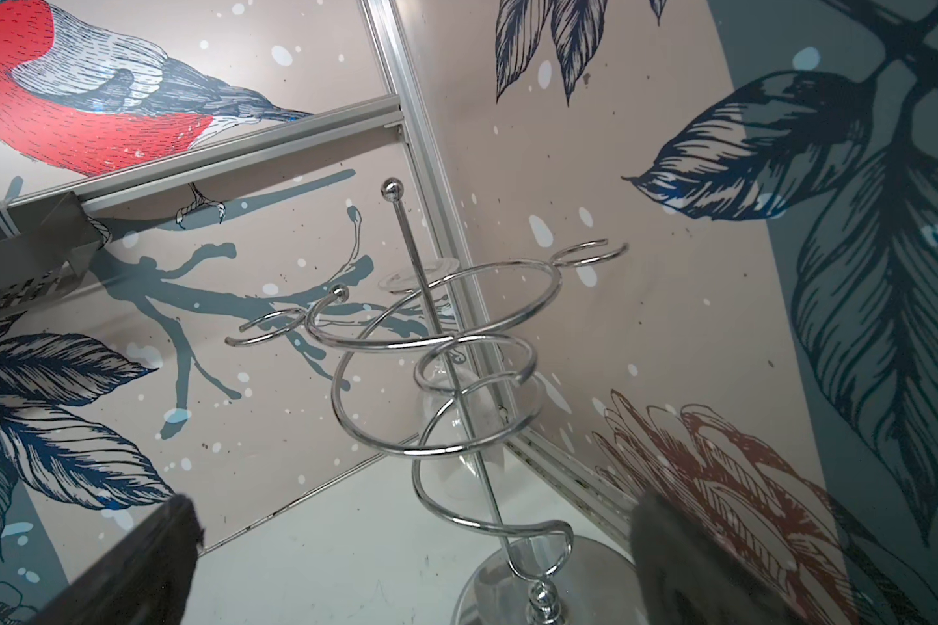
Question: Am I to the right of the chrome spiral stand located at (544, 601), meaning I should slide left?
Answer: no

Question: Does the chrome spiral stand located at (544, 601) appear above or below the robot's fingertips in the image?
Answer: below

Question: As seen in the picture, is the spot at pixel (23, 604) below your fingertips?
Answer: yes

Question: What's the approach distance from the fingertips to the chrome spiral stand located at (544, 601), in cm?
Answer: 10.4 cm

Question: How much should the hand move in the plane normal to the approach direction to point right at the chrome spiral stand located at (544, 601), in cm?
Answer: 8.5 cm right; 22.5 cm down

